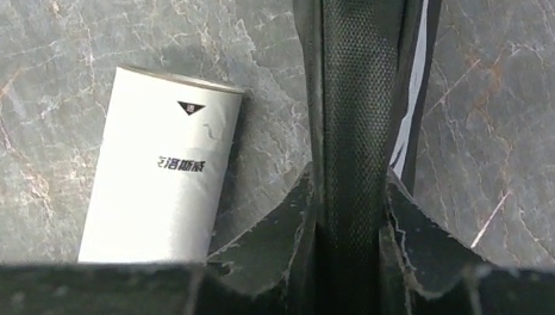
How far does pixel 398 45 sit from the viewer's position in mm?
96

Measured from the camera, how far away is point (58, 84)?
12.62 inches

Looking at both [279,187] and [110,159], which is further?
[279,187]

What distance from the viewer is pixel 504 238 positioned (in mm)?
330

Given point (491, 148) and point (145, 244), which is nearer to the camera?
point (145, 244)

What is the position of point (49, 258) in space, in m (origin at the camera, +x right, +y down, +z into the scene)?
(-0.135, 0.059, 0.338)

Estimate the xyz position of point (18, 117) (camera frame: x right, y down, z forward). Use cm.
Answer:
(-14.9, -2.4, 32.4)

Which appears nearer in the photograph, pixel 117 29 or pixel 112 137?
pixel 112 137

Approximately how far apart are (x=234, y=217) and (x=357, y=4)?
25.0cm

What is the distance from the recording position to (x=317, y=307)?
3.87 inches

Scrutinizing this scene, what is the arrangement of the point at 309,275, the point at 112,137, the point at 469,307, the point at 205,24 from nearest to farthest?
1. the point at 469,307
2. the point at 309,275
3. the point at 112,137
4. the point at 205,24

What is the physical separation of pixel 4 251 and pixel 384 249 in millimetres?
311

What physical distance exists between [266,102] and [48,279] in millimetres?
285

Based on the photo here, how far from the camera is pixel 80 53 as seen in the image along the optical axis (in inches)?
12.49

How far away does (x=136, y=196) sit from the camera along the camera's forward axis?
0.871 feet

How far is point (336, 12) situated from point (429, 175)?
0.248 metres

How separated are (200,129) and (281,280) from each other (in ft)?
0.656

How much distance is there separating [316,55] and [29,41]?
0.269 meters

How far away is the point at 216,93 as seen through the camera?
261 mm

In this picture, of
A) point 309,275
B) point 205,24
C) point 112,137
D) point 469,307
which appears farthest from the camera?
point 205,24

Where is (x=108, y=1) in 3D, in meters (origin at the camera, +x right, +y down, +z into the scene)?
(-0.097, -0.092, 0.312)

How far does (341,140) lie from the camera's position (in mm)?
98

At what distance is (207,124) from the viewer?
0.264 meters
